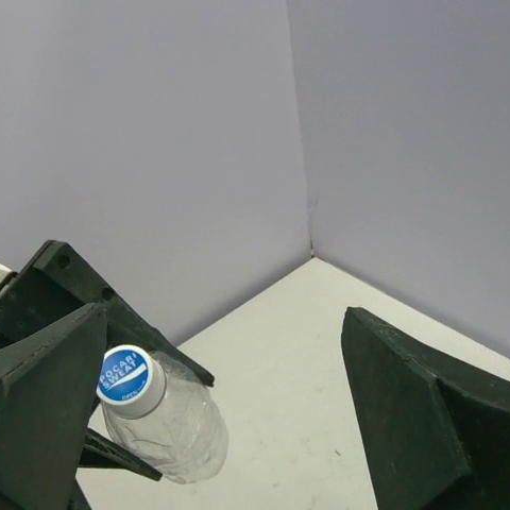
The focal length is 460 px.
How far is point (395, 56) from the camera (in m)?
0.720
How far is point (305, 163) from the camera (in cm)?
101.6
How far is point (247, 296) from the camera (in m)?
1.074
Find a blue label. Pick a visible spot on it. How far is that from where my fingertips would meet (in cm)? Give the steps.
Where the fingertips would meet: pixel (222, 311), depth: about 14.9 cm
Blue label: pixel (126, 371), depth: about 21.6 cm
Ahead = object depth - fingertip depth = 21.6 - 14.9 = 6.7 cm
Right of the fingertips: about -4.6 cm
Down from the fingertips: about 3.7 cm
Straight-line distance = sqrt(ahead^2 + right^2 + down^2) = sqrt(6.7^2 + (-4.6)^2 + 3.7^2) = 8.9 cm
